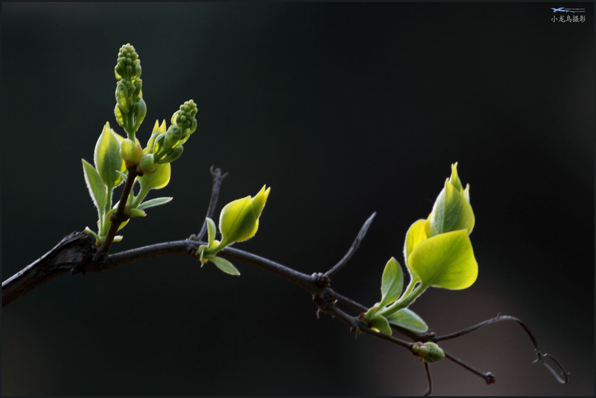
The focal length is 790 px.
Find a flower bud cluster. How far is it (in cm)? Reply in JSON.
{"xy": [129, 91], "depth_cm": 15.2}
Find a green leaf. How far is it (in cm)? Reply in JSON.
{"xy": [445, 261], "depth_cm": 16.2}
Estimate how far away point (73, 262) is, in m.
0.155
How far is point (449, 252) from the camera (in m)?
0.161
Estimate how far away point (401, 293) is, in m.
0.170
